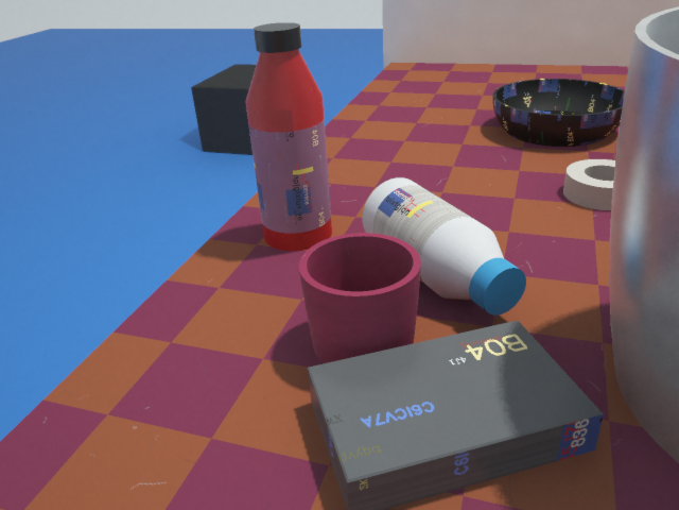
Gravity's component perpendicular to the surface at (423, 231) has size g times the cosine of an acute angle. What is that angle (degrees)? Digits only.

43

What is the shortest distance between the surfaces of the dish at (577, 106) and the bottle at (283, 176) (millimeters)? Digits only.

237

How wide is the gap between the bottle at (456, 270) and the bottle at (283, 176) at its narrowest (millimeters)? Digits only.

32

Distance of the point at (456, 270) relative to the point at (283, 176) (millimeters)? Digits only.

139

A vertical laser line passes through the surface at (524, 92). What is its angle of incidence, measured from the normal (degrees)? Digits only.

75

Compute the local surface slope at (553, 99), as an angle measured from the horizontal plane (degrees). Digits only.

63

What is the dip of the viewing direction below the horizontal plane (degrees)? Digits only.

30

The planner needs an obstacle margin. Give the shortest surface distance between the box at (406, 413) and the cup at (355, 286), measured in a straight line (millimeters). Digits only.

7

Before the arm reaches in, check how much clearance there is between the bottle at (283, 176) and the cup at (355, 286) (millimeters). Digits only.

83

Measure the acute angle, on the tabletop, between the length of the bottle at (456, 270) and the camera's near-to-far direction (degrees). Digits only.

25

